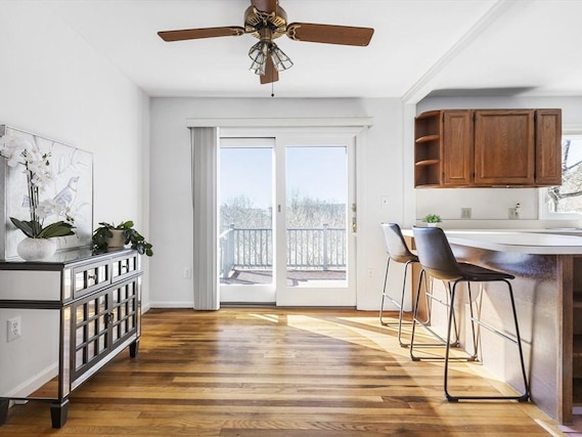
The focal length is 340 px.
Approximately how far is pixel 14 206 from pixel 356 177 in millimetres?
3124

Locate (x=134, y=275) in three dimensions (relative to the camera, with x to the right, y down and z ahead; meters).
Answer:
(-1.17, 0.43, 2.52)

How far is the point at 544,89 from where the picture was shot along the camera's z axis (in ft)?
12.5

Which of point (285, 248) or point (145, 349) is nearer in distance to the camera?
point (145, 349)

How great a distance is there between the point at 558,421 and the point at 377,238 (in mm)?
2307

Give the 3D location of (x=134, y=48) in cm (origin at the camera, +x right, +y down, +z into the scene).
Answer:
(-127, -138, 273)

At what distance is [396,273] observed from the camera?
3.91m

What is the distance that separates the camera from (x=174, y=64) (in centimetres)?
303

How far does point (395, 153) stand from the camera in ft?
12.9

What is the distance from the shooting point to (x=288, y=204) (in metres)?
3.95

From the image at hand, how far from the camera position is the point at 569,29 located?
2.60 m

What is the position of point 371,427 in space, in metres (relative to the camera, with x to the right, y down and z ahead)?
(0.41, 1.06, 1.76)

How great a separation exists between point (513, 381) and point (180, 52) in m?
3.34

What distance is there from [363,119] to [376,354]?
2.46m

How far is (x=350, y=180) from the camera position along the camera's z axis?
156 inches

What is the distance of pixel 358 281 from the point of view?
154 inches

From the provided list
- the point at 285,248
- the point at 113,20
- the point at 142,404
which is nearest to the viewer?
the point at 142,404

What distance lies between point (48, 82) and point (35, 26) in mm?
325

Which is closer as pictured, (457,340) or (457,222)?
(457,340)

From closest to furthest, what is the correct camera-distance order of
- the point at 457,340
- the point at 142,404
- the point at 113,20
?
the point at 142,404 → the point at 113,20 → the point at 457,340

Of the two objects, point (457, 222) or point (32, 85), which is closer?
point (32, 85)

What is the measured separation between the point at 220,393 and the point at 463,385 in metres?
1.51

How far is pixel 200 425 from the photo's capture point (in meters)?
1.74
